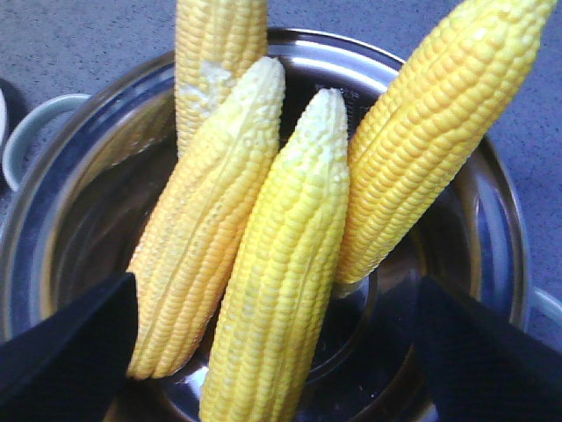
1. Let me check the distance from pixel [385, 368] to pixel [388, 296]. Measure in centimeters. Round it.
Approx. 4 centimeters
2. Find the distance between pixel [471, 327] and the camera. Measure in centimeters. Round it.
Approx. 9 centimeters
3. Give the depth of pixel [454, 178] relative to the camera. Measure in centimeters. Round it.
Approx. 22 centimeters
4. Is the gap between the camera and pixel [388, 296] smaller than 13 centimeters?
No
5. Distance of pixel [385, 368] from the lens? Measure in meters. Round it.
Approx. 0.25 meters
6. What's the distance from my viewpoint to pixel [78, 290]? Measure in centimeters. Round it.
Approx. 23 centimeters
